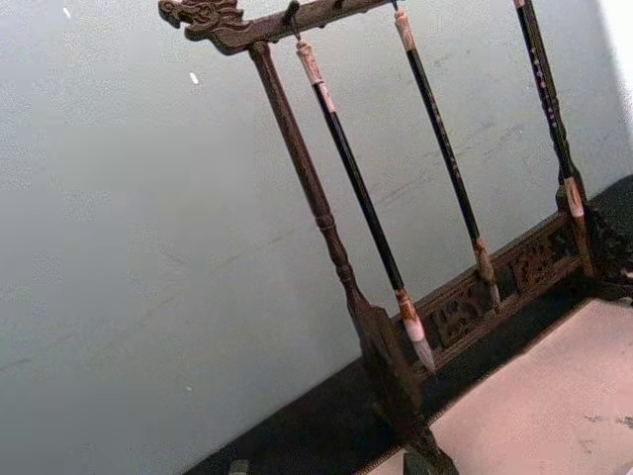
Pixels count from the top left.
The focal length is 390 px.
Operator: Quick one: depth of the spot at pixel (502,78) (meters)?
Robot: It's about 0.479 meters away.
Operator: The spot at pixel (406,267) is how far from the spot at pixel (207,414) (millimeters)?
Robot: I get 278 millimeters.
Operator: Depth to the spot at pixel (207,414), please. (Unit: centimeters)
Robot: Around 41.7 centimeters.
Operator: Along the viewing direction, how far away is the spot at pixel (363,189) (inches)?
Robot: Depth: 10.6 inches.
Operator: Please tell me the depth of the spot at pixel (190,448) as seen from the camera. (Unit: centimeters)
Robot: The depth is 41.7 centimeters.
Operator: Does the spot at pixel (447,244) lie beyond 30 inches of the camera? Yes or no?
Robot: no
